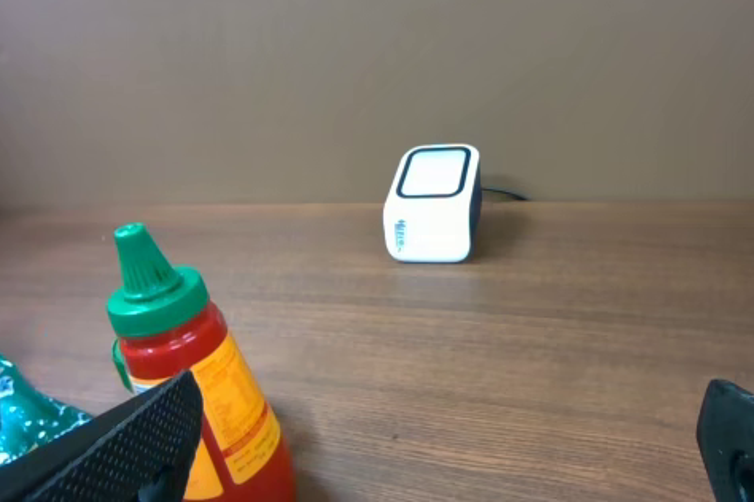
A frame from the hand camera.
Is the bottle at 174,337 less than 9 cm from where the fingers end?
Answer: Nope
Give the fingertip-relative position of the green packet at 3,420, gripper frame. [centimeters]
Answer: 31.0 to the left, 20.6 down, 18.9 forward
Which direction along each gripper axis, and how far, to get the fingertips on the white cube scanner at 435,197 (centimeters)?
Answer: 1.8 to the left, 12.8 down, 40.5 forward
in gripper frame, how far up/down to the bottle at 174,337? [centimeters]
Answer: 6.8 down
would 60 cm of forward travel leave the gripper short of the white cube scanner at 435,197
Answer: Nope
